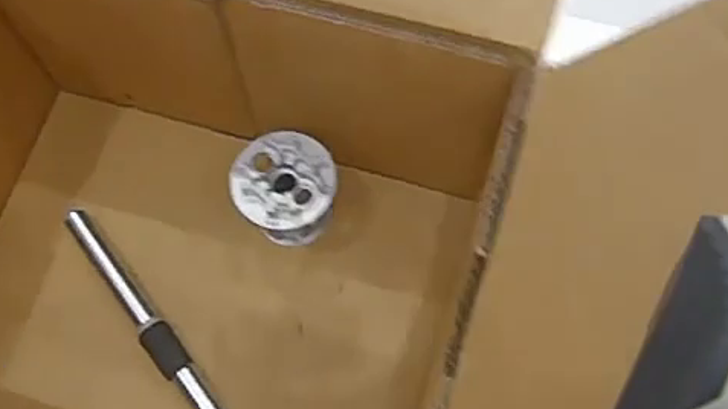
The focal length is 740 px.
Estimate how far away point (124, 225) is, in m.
0.47
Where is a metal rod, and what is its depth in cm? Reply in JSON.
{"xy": [156, 333], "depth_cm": 42.3}
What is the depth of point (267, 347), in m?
0.43
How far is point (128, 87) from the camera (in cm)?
46.9
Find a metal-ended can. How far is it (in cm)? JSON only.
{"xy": [286, 171], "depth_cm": 41.6}
